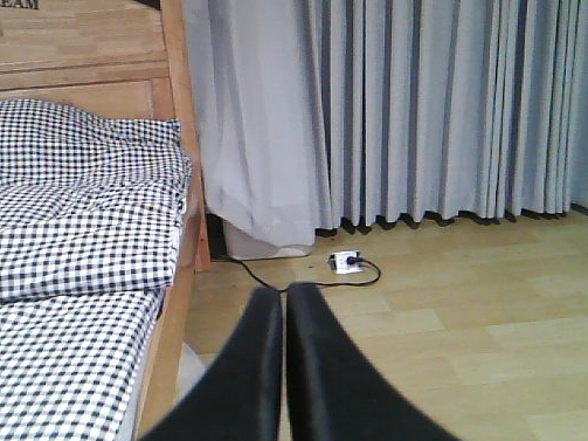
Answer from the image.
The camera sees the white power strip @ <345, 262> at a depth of 2.19 metres.
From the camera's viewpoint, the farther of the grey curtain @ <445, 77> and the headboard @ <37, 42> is the grey curtain.
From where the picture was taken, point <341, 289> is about 2.05 metres away.
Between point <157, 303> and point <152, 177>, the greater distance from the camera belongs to point <152, 177>.
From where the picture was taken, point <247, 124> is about 2.05 metres away.
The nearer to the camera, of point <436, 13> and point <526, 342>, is point <526, 342>.
